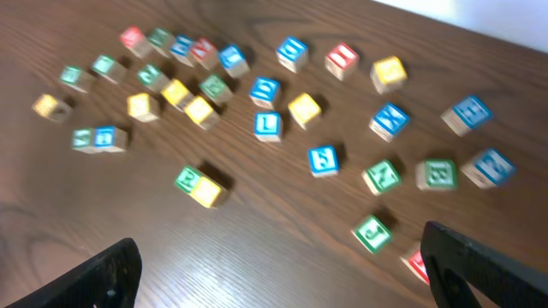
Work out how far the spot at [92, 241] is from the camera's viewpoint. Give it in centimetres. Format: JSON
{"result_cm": 40.1}

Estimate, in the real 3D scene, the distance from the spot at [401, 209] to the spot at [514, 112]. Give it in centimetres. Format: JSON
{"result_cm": 18.4}

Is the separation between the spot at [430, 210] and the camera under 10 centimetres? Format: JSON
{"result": false}

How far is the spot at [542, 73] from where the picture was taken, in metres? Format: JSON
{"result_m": 0.342}

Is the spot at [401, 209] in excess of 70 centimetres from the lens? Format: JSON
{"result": false}

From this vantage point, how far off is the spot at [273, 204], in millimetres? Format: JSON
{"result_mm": 363}

